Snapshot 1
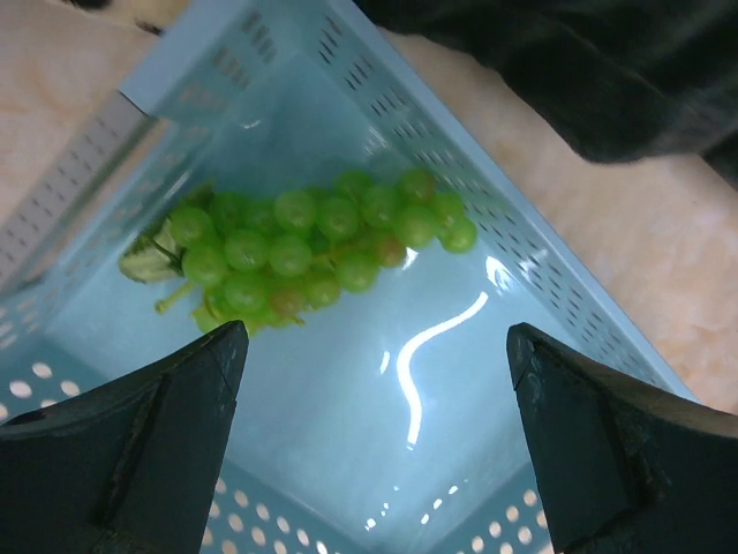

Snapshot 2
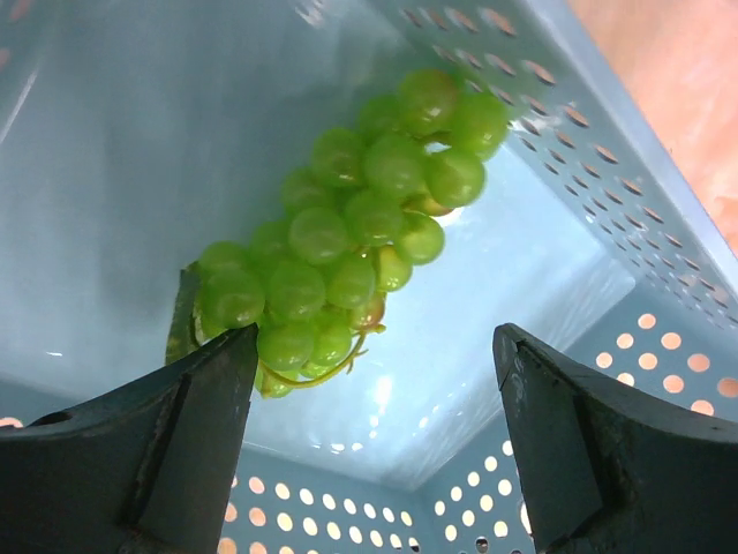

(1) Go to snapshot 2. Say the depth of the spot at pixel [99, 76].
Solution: approximately 0.131m
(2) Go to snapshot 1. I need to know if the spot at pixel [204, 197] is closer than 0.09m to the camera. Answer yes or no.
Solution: no
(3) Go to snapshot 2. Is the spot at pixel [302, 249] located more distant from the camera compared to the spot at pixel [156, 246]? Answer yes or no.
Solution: no
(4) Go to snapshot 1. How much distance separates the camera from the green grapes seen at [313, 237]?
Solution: approximately 0.198m
